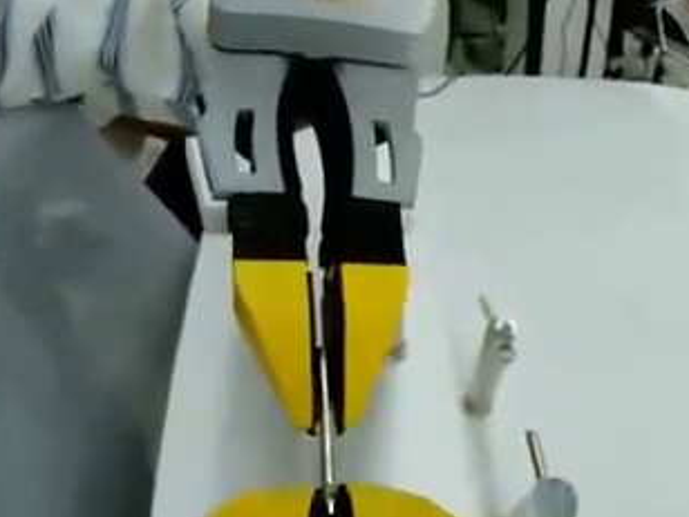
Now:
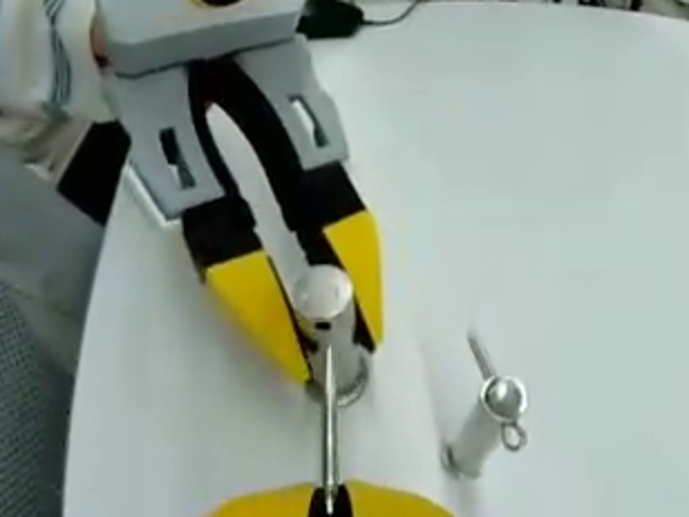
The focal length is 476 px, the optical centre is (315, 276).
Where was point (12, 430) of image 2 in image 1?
[121, 383]
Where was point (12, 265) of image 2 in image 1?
[131, 257]
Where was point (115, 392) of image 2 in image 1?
[213, 358]
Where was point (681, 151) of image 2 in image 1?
[665, 200]
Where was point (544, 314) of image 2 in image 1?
[542, 314]
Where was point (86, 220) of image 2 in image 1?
[184, 235]
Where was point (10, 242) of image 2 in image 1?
[130, 240]
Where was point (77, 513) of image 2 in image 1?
[176, 446]
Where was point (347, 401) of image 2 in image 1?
[396, 366]
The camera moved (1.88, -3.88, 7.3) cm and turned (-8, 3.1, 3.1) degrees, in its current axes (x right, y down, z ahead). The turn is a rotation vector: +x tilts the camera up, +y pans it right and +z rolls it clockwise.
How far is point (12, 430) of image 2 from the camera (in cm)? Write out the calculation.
Match in image 1: (121, 383)
Lens distortion: too large to triangulate
Depth: about 18.0 cm
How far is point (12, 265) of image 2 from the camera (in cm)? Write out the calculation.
Match in image 1: (131, 257)
Lens distortion: too large to triangulate
Depth: about 20.5 cm
